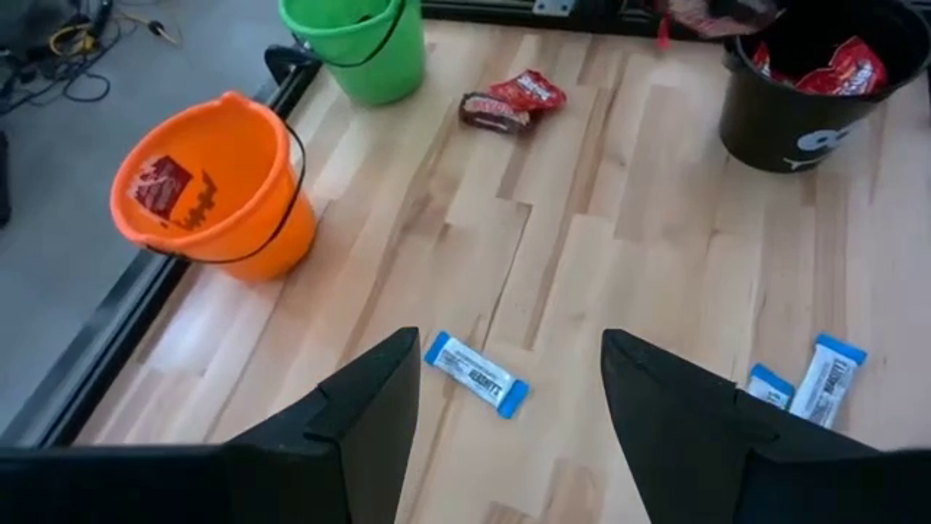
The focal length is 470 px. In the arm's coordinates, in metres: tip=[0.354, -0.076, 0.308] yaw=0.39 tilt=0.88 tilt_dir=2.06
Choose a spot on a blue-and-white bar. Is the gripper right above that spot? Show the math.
Blue-and-white bar: pixel (476, 374)
Where the gripper would land: (529, 484)
Error right in the image ~ -0.041 m
Error up in the image ~ 0.087 m
Image right, in the arm's axes = (cos(yaw), sin(yaw)) = (cos(0.39), sin(0.39)) = (0.925, 0.380)
Image up, in the arm's axes = (-sin(yaw), cos(yaw)) = (-0.380, 0.925)
Move = error right * image right + error up * image up = -0.041 * (0.925, 0.380) + 0.087 * (-0.380, 0.925) = (-0.071, 0.065) m
Target = tip + move = (0.354, -0.076) + (-0.071, 0.065) = (0.283, -0.011) m
Length of the move = sqrt((-0.071)**2 + 0.065**2) = 0.096 m
Lined up (within 0.02 m)? 0.096 >= 0.02, so no
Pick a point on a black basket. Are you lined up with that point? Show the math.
Black basket: pixel (815, 95)
Where the gripper would land: (529, 484)
Error right in the image ~ 0.247 m
Error up in the image ~ 0.270 m
Image right, in the arm's axes = (cos(yaw), sin(yaw)) = (cos(0.39), sin(0.39)) = (0.925, 0.380)
Image up, in the arm's axes = (-sin(yaw), cos(yaw)) = (-0.380, 0.925)
Move = error right * image right + error up * image up = 0.247 * (0.925, 0.380) + 0.270 * (-0.380, 0.925) = (0.126, 0.344) m
Target = tip + move = (0.354, -0.076) + (0.126, 0.344) = (0.480, 0.268) m
Length of the move = sqrt(0.126**2 + 0.344**2) = 0.366 m
Lined up (within 0.02 m)? 0.366 >= 0.02, so no
